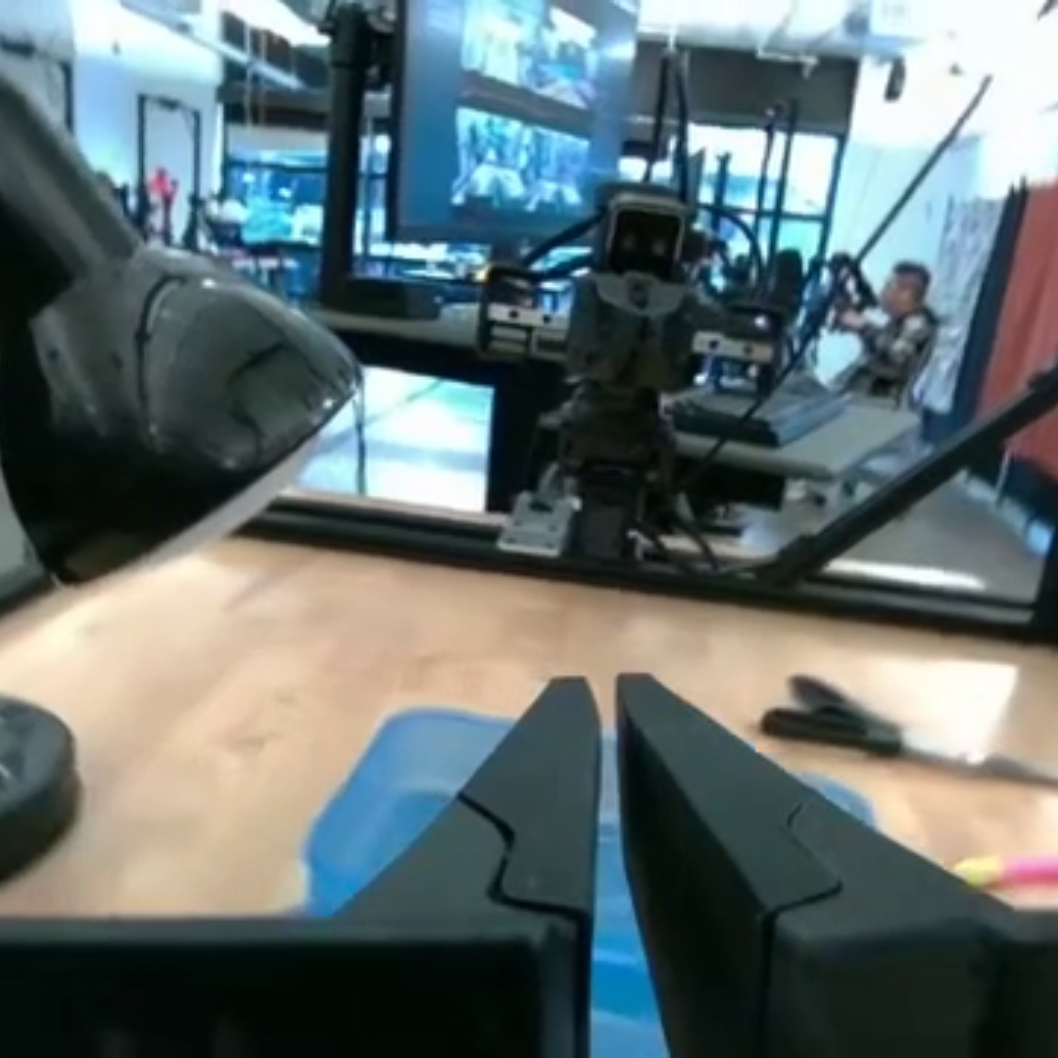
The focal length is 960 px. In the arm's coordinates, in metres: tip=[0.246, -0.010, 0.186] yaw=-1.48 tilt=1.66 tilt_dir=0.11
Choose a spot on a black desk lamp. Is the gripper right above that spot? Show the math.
Black desk lamp: pixel (174, 392)
Where the gripper would land: below the image
Error right in the image ≈ -0.121 m
Error up in the image ≈ 0.215 m
Image right, in the arm's axes = (cos(yaw), sin(yaw)) = (cos(-1.48), sin(-1.48)) = (0.091, -0.996)
Image up, in the arm's axes = (-sin(yaw), cos(yaw)) = (0.996, 0.091)
Move = error right * image right + error up * image up = -0.121 * (0.091, -0.996) + 0.215 * (0.996, 0.091) = (0.203, 0.140) m
New position = tip + move = (0.246, -0.010) + (0.203, 0.140) = (0.449, 0.130) m
Length of the move = sqrt(0.203^2 + 0.140^2) = 0.247 m
Lined up (within 0.02 m)? 0.247 >= 0.02, so no
